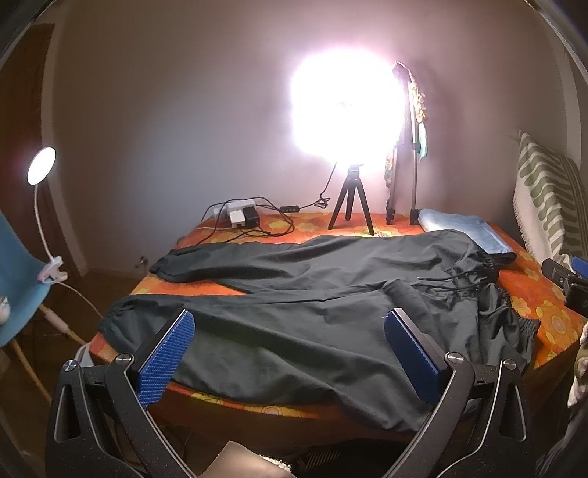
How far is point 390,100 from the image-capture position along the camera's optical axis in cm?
48.2

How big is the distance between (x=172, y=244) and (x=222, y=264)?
571mm

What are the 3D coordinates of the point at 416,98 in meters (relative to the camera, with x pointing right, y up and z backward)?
(0.341, 0.390, -0.441)

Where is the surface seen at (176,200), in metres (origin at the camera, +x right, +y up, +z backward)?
(-0.438, 0.167, -0.791)

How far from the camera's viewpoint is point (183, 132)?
0.654 m

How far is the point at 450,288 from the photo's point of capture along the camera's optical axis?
0.319 m

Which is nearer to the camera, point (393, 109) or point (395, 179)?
point (393, 109)

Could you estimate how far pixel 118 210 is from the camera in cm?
86.2

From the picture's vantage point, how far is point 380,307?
31.0 centimetres

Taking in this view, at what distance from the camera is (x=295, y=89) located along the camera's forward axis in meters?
0.548

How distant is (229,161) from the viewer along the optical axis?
0.691 metres

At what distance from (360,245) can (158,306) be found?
453 millimetres

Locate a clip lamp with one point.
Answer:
(42, 173)

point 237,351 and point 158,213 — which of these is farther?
point 158,213

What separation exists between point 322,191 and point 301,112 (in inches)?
10.05

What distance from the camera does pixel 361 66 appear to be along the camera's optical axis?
0.470 m

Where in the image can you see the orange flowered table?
[544,305]

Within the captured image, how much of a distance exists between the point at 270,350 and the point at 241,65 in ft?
2.436

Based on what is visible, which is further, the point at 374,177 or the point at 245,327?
the point at 374,177
